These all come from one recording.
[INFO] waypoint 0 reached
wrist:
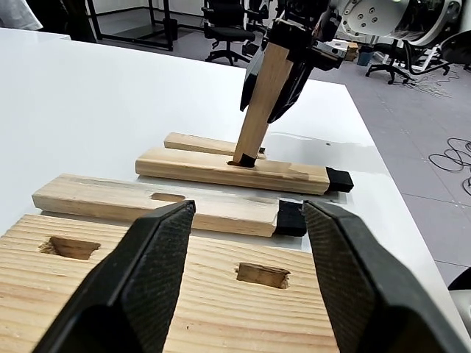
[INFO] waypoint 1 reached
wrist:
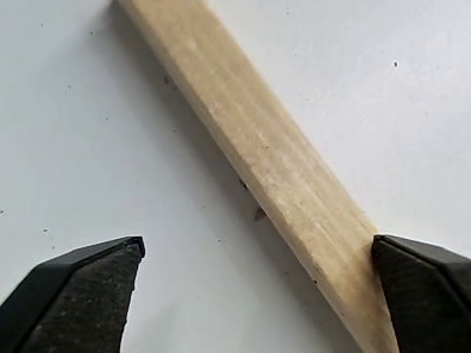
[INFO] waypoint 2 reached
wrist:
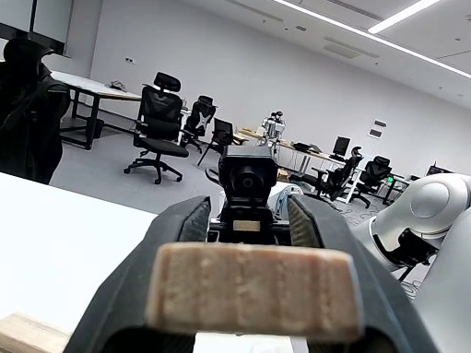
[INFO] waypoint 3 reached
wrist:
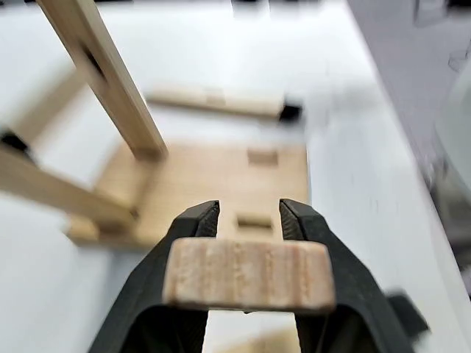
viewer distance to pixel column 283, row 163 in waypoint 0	26.7 cm
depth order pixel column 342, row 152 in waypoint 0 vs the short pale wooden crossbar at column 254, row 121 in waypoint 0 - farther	pixel column 342, row 152 in waypoint 0
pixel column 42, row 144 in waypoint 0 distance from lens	27.5 cm
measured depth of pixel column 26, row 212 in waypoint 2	55.1 cm
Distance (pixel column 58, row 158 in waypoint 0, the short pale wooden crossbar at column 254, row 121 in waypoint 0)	23.2 cm
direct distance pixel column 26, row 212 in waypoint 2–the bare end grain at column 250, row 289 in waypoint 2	64.7 cm
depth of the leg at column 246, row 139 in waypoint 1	11.0 cm
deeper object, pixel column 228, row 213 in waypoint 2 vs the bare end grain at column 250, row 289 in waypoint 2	pixel column 228, row 213 in waypoint 2
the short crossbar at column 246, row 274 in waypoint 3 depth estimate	5.1 cm
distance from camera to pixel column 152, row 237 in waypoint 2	7.4 cm
